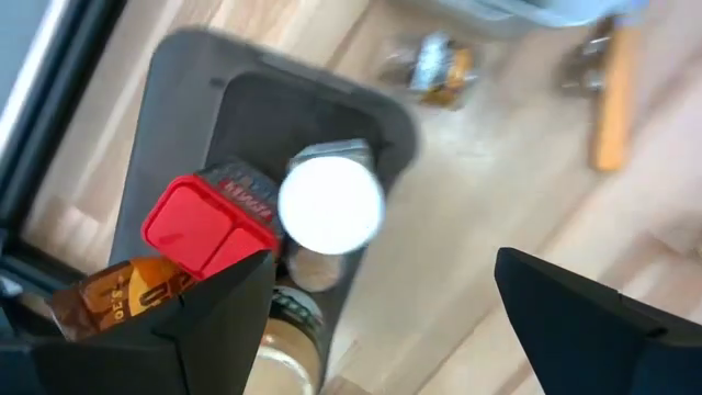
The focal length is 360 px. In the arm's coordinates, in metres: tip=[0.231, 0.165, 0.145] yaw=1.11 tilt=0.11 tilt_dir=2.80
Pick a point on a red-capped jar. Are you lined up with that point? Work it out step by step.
Red-capped jar: at (205, 226)
Where the gripper would land: (379, 218)
Error right in the image ~ -0.089 m
Error up in the image ~ -0.012 m
Image right, in the arm's axes = (cos(yaw), sin(yaw)) = (cos(1.11), sin(1.11)) = (0.445, 0.896)
Image up, in the arm's axes = (-sin(yaw), cos(yaw)) = (-0.896, 0.445)
Move = error right * image right + error up * image up = -0.089 * (0.445, 0.896) + (-0.012) * (-0.896, 0.445) = (-0.029, -0.085) m
Goal = tip + move = (0.231, 0.165) + (-0.029, -0.085) = (0.202, 0.080) m
Distance to move = sqrt((-0.029)**2 + (-0.085)**2) = 0.090 m
Lined up (within 0.02 m)? 0.090 >= 0.02, so no
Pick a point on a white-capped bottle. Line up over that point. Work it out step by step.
White-capped bottle: at (331, 203)
Where the gripper would land: (379, 218)
Error right in the image ~ -0.021 m
Error up in the image ~ 0.006 m
Image right, in the arm's axes = (cos(yaw), sin(yaw)) = (cos(1.11), sin(1.11)) = (0.445, 0.896)
Image up, in the arm's axes = (-sin(yaw), cos(yaw)) = (-0.896, 0.445)
Move = error right * image right + error up * image up = -0.021 * (0.445, 0.896) + 0.006 * (-0.896, 0.445) = (-0.015, -0.016) m
Goal = tip + move = (0.231, 0.165) + (-0.015, -0.016) = (0.216, 0.149) m
Distance to move = sqrt((-0.015)**2 + (-0.016)**2) = 0.022 m
Lined up before moving (within 0.02 m)? 0.022 >= 0.02, so no
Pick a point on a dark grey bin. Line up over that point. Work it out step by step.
Dark grey bin: at (210, 88)
Where the gripper would land: (379, 218)
Error right in the image ~ -0.114 m
Error up in the image ~ 0.063 m
Image right, in the arm's axes = (cos(yaw), sin(yaw)) = (cos(1.11), sin(1.11)) = (0.445, 0.896)
Image up, in the arm's axes = (-sin(yaw), cos(yaw)) = (-0.896, 0.445)
Move = error right * image right + error up * image up = -0.114 * (0.445, 0.896) + 0.063 * (-0.896, 0.445) = (-0.107, -0.074) m
Goal = tip + move = (0.231, 0.165) + (-0.107, -0.074) = (0.124, 0.091) m
Distance to move = sqrt((-0.107)**2 + (-0.074)**2) = 0.130 m
Lined up before moving (within 0.02 m)? 0.130 >= 0.02, so no
